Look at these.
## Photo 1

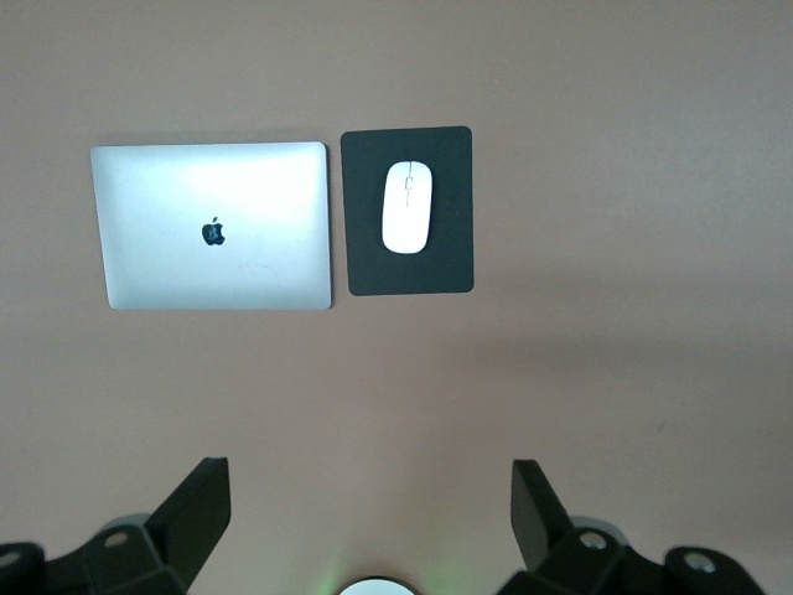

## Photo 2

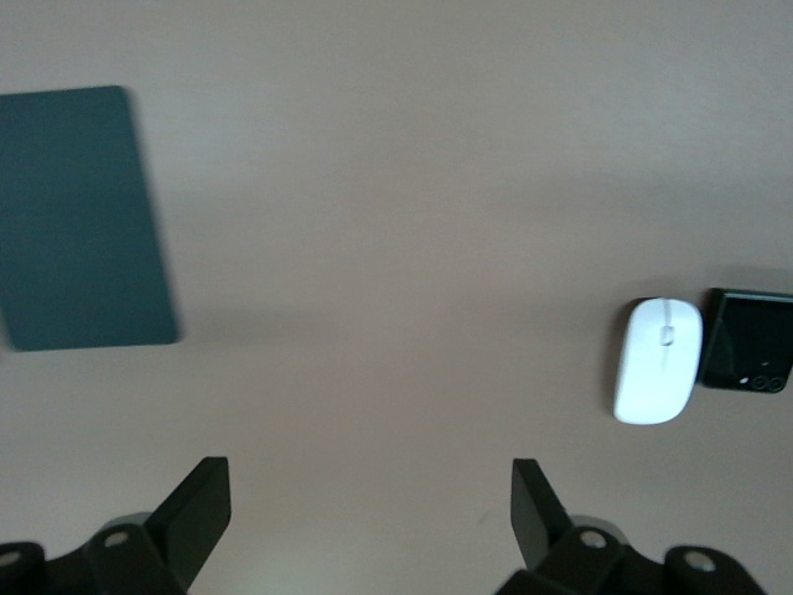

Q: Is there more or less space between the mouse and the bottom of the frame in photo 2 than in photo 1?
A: less
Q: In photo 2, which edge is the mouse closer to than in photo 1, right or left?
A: right
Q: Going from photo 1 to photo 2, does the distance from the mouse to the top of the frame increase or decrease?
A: increase
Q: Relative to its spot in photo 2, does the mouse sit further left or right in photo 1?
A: left
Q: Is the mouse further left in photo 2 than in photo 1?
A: no
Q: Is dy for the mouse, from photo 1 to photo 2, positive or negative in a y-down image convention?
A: positive
